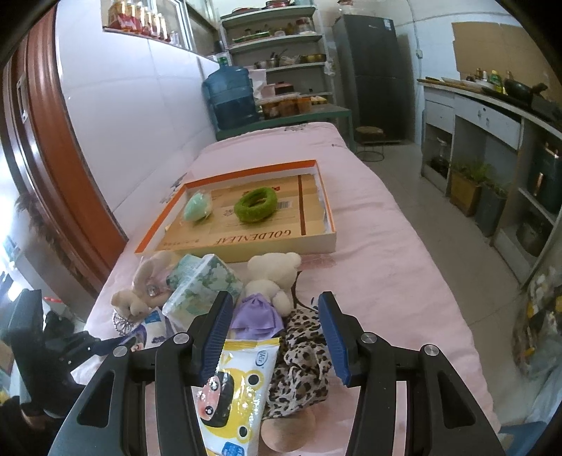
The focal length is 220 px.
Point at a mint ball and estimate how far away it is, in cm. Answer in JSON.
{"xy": [197, 207], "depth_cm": 34.8}
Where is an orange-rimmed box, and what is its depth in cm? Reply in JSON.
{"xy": [316, 242], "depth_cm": 24.8}
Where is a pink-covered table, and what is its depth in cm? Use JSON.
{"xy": [379, 267], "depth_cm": 22.8}
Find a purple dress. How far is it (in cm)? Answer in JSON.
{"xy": [256, 319], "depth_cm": 17.5}
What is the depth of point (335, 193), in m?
0.362
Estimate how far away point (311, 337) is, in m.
0.147
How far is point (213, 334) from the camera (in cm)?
8.2
